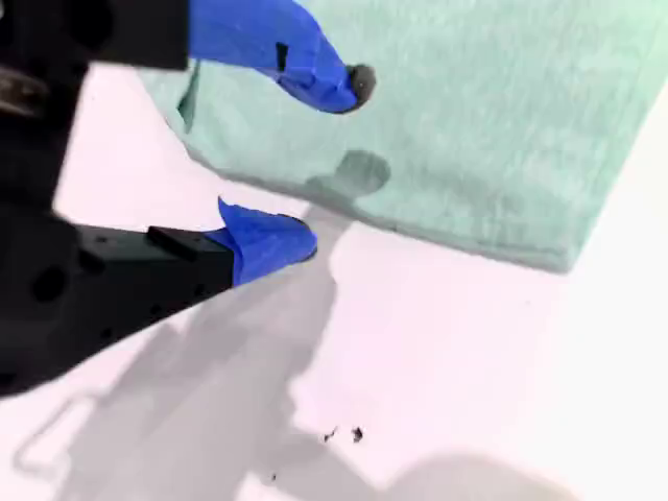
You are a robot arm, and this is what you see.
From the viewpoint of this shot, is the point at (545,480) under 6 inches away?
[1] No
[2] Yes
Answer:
2
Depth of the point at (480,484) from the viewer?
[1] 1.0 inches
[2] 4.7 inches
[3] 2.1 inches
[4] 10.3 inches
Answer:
2
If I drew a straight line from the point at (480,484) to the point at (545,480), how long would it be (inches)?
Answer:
0.6 inches
